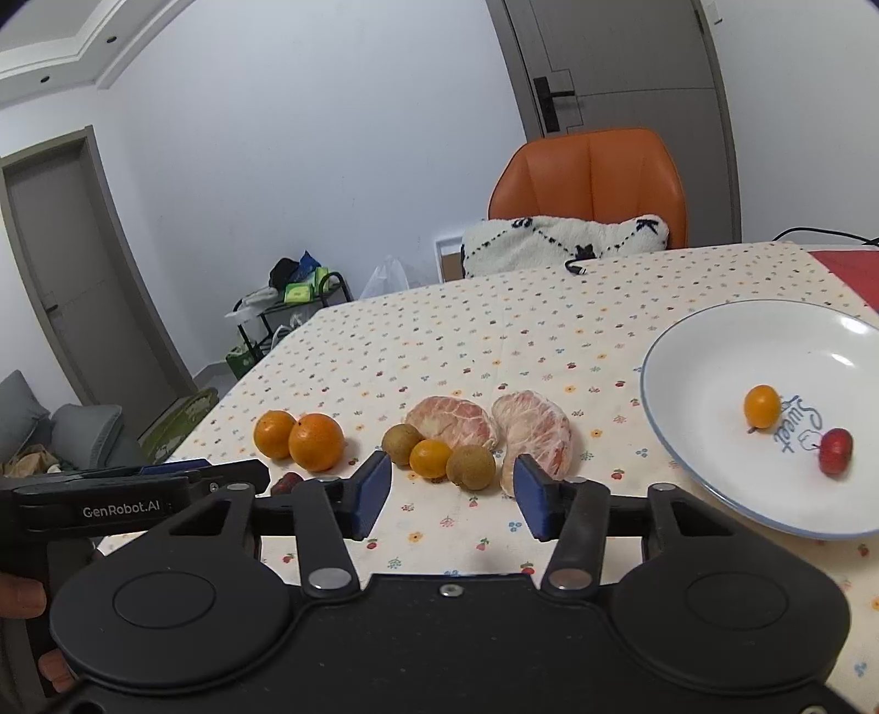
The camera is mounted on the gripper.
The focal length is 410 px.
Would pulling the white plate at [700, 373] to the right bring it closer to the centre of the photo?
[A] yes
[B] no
[B] no
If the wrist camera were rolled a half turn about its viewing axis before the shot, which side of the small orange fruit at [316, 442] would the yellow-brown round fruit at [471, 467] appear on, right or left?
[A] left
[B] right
[A] left
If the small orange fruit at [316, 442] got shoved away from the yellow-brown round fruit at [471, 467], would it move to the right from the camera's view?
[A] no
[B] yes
[A] no
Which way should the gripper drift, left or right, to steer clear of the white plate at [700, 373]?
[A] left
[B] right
[A] left
